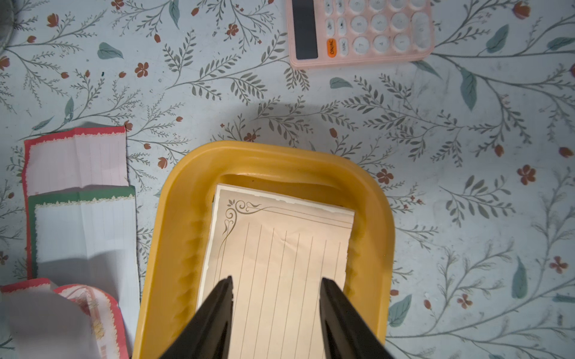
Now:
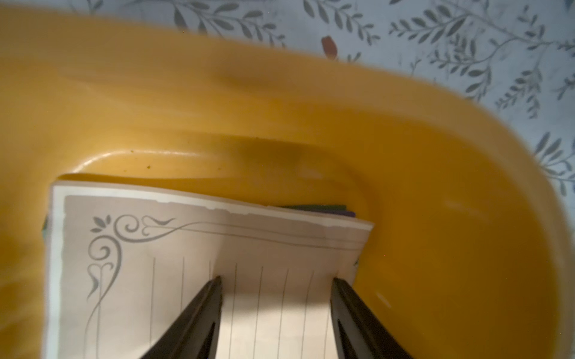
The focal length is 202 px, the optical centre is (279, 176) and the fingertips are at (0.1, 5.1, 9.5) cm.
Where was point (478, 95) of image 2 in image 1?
[418, 154]
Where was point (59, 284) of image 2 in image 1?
[214, 225]
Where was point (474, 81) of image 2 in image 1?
[414, 147]
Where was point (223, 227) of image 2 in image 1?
[282, 210]
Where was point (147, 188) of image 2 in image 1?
[251, 189]
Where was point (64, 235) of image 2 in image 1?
[218, 205]
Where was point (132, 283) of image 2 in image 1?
[241, 233]
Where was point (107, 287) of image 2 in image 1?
[230, 231]
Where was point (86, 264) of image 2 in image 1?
[224, 219]
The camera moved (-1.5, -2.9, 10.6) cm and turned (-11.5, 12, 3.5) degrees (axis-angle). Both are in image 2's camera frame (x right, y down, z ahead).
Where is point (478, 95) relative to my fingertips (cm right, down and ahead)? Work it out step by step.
Same point in image 1: (418, 154)
Lens distortion: small
Without the rotation = (418, 154) rotated by (11.5, -12, -3.5) degrees = (365, 109)
Shift in x = 365 - 478 = -113 px
Pixels from centre = 365 - 279 = 86 px
Depth = (focal length * move right - pixels from centre * move ahead) / shift = (202 * (-1.5) - 86 * 10.6) / (-113) = (-303 - 911.6) / (-113) = -1214.6 / (-113) = 10.7 cm
Right of the camera: about 10.6 cm
Down from the camera: about -4.1 cm
From the fingertips = (right, down, depth) - fingertips = (10.6, -4.1, 10.7) - (0.1, 5.1, 9.5) = (10.5, -9.2, 1.2) cm
Between the fingers? no
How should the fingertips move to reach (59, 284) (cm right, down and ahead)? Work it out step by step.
Same point in image 1: (214, 225)
Lens distortion: small
Without the rotation = (214, 225) rotated by (11.5, -12, -3.5) degrees = (168, 191)
Shift in x = 168 - 59 = 109 px
Pixels from centre = 168 - 279 = -111 px
Depth = (focal length * move right - pixels from centre * move ahead) / shift = (202 * (-1.5) - (-111) * 10.6) / 109 = (-303 - (-1176.6)) / 109 = 873.6 / 109 = 8.0 cm
Right of the camera: about -8.7 cm
Down from the camera: about 4.0 cm
From the fingertips = (right, down, depth) - fingertips = (-8.7, 4.0, 8.0) - (0.1, 5.1, 9.5) = (-8.8, -1.1, -1.5) cm
Between the fingers? no
